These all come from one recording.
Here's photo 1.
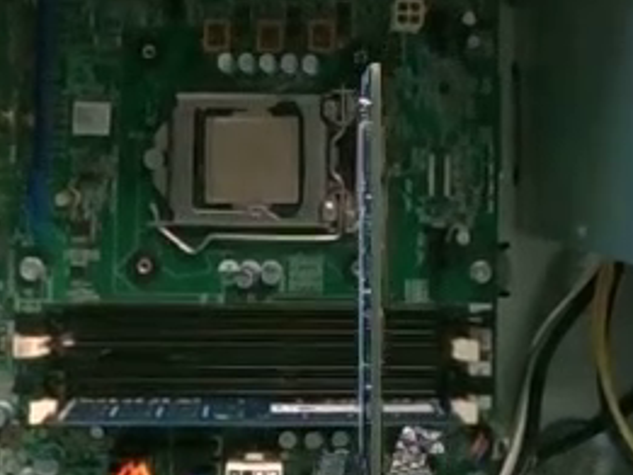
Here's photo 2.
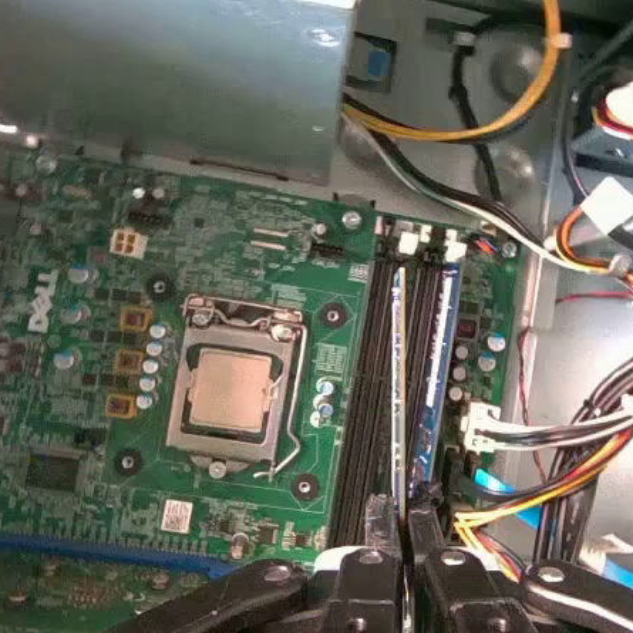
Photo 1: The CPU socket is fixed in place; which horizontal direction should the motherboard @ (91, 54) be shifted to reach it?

right

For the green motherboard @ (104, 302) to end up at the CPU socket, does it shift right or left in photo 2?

right

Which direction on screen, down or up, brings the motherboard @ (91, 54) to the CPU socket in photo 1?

down

